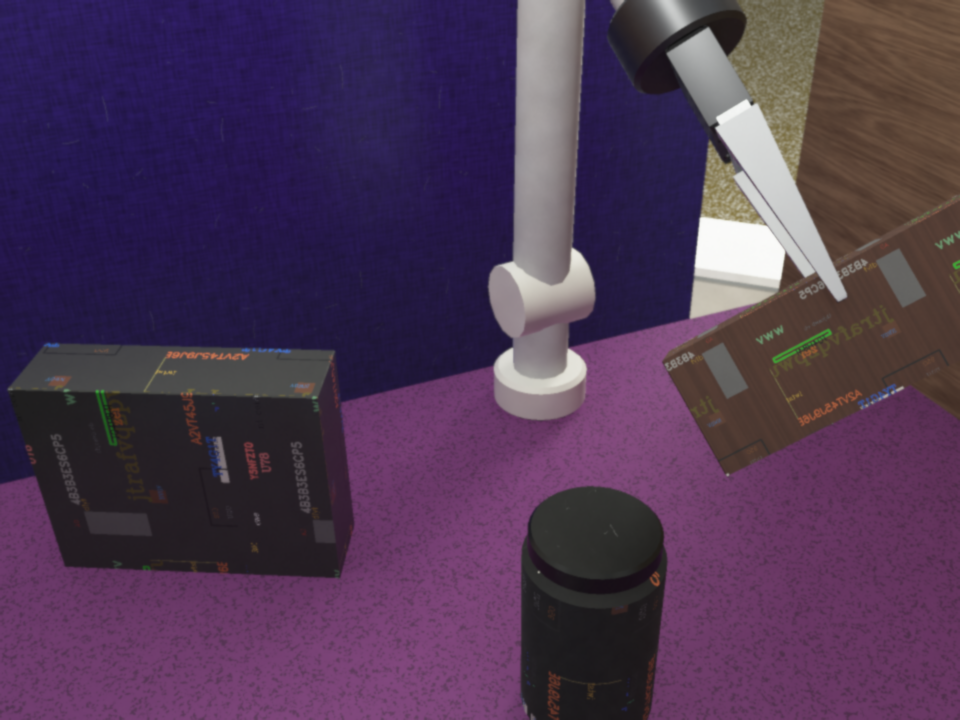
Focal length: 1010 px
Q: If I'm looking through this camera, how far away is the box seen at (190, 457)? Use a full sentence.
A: The distance between the lens and the box seen at (190, 457) is 677 mm.
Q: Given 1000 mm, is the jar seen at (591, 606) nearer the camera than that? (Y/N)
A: Y.
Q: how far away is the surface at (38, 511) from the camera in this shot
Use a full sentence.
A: From the lens, the surface at (38, 511) is about 796 mm away.
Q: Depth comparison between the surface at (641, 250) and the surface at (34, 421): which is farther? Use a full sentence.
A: Seen from the camera, of the surface at (641, 250) and the surface at (34, 421) the further one is the surface at (641, 250).
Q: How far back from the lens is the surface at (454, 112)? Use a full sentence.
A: The surface at (454, 112) sits 1029 mm from the camera.
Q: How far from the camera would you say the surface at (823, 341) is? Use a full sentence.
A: The surface at (823, 341) lies at roughly 522 mm from the camera.
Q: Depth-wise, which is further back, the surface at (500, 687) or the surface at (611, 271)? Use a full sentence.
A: Comparing the surface at (611, 271) and the surface at (500, 687), the more distant object is the surface at (611, 271).
